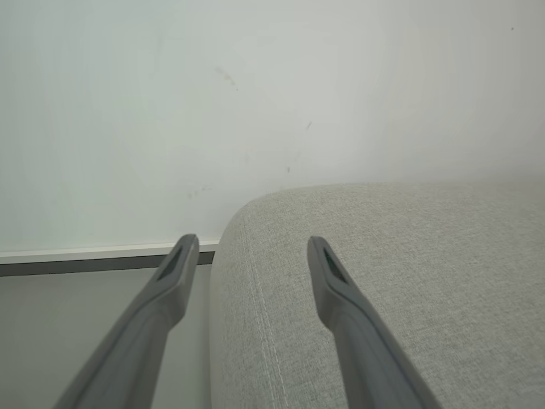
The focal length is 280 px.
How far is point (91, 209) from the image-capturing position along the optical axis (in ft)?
1.792

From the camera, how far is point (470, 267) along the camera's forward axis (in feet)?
0.699

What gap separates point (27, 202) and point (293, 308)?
1.944 ft

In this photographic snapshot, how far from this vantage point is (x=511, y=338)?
162 mm

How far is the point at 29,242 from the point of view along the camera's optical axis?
551mm

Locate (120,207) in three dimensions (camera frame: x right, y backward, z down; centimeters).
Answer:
(-31.7, -55.7, 0.5)

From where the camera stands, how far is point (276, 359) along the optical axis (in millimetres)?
176

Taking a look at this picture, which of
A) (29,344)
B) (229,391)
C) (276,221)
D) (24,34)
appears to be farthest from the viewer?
(29,344)

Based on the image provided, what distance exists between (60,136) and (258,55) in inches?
14.48

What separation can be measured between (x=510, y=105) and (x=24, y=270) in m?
1.135

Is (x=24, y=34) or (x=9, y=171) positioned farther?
(x=9, y=171)

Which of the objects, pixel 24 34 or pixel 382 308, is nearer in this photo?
pixel 382 308

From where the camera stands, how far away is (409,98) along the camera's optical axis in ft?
1.854

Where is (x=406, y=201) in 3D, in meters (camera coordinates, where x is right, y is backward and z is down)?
(0.140, -0.301, -0.002)

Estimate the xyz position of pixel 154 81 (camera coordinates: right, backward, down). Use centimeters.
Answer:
(-19.5, -45.8, -20.2)

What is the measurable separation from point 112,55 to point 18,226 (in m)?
0.404

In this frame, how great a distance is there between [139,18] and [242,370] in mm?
487

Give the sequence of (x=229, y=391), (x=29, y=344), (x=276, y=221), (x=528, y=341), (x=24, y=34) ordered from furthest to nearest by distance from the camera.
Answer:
(x=29, y=344)
(x=24, y=34)
(x=276, y=221)
(x=229, y=391)
(x=528, y=341)

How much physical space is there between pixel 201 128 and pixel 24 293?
52.7 cm

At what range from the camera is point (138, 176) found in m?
0.532

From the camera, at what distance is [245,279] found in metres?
0.244

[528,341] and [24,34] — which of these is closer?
[528,341]

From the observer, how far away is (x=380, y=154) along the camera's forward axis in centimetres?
62.2
